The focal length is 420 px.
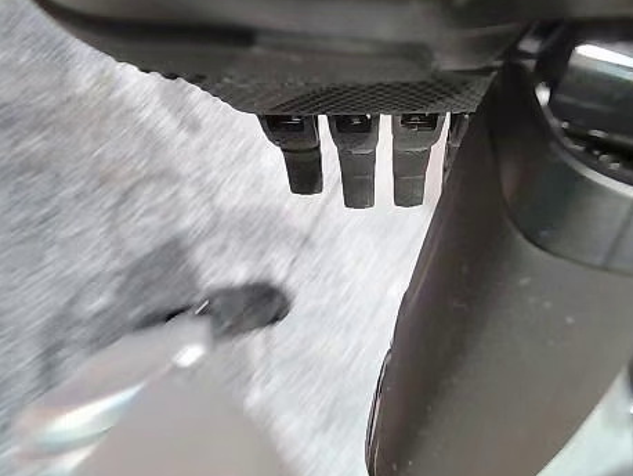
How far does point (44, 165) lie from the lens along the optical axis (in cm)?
57.3

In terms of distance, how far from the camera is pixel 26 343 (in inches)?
21.32

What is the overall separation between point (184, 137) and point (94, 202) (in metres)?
0.137

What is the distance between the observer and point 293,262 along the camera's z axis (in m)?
0.615

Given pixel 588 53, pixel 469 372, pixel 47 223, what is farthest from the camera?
pixel 47 223

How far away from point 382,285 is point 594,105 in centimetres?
60.2

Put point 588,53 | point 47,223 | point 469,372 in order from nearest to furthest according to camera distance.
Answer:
point 588,53 < point 469,372 < point 47,223

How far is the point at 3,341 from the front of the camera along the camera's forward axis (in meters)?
0.538

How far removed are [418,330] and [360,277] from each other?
0.564m

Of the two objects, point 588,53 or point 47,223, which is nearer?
point 588,53

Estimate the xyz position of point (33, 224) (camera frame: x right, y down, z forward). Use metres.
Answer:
(-0.330, -0.016, 0.562)

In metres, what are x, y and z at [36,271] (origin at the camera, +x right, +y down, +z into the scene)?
(-0.323, 0.040, 0.556)

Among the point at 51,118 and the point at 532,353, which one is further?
the point at 51,118

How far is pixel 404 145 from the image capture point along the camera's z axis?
0.145m

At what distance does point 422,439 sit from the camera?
0.079 m

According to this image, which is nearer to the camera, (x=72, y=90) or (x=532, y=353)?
(x=532, y=353)

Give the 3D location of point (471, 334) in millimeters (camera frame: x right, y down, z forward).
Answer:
(24, 15, 62)

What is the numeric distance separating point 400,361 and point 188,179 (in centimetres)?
56.3

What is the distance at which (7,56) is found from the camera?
0.581 meters

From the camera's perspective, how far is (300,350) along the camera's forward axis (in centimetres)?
59.8

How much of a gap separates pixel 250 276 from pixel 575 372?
557 millimetres

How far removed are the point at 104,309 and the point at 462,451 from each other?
56.2cm

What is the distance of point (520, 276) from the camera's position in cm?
5.3
